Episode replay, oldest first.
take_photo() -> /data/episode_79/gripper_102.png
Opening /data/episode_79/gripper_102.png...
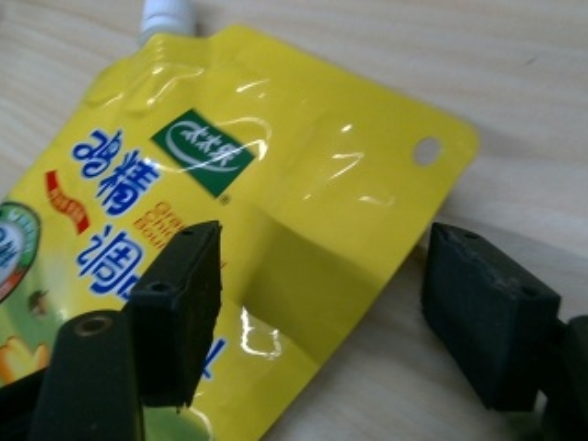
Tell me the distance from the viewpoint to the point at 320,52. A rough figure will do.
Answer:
6 in.
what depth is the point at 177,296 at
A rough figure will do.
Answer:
3 in.
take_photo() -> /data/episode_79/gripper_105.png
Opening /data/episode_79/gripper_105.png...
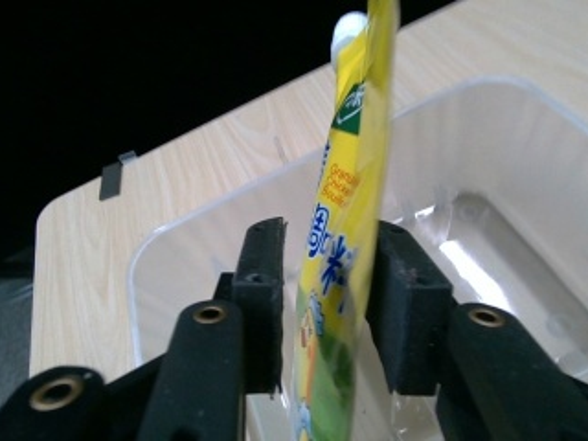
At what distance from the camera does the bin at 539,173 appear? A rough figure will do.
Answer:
9 in.
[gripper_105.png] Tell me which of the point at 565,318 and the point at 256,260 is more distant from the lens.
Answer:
The point at 565,318.
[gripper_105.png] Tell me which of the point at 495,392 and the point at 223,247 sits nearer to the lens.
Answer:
The point at 495,392.
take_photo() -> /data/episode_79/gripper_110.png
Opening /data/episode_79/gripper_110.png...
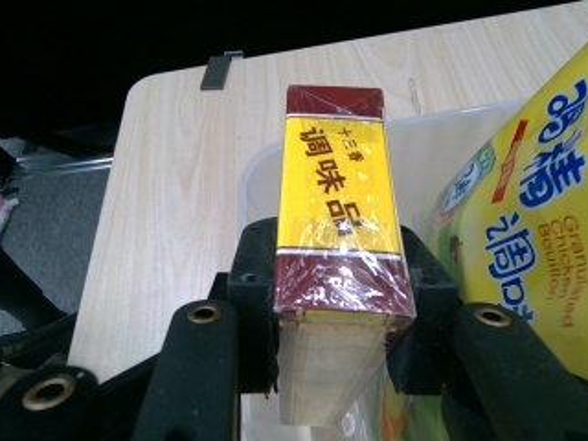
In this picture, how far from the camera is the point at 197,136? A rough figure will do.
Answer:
13 in.
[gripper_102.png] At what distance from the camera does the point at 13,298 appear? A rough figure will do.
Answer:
5 in.
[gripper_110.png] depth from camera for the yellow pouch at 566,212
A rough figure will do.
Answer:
4 in.
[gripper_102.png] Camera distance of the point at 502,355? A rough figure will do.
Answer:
3 in.
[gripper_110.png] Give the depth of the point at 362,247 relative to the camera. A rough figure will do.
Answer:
3 in.
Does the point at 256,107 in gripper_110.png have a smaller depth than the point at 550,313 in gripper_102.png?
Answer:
No.
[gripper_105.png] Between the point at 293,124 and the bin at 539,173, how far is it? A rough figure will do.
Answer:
8 in.
